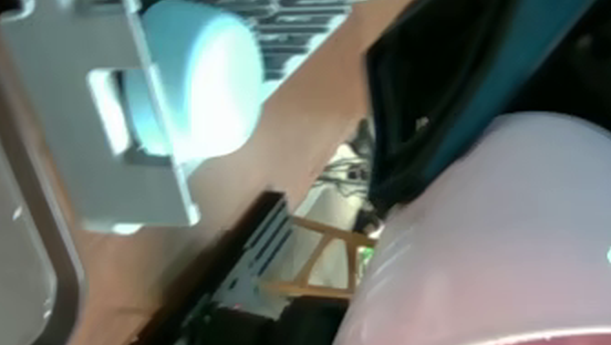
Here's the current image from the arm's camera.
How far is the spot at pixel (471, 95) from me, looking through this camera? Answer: 12.3cm
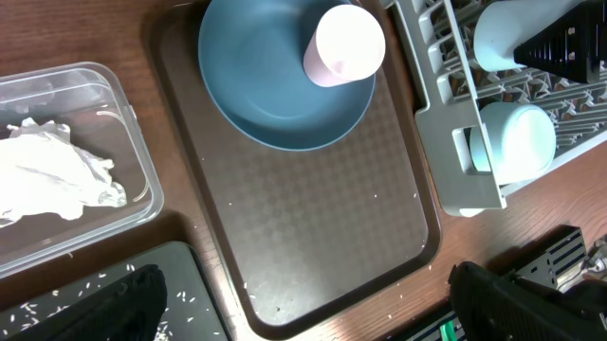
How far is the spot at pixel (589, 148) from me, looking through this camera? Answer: 53.2cm
